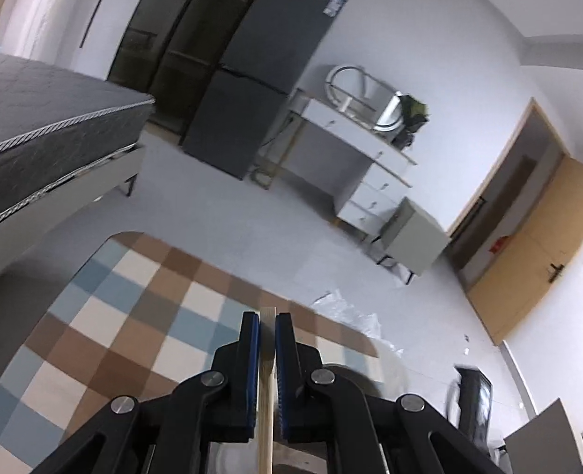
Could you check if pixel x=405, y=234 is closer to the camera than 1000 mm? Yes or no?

No.

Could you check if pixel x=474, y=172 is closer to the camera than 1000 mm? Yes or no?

No.

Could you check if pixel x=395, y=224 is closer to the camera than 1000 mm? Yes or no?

No.

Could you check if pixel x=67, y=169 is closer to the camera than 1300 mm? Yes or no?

Yes.

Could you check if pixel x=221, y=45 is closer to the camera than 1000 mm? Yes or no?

No.

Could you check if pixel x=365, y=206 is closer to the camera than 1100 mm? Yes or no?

No.

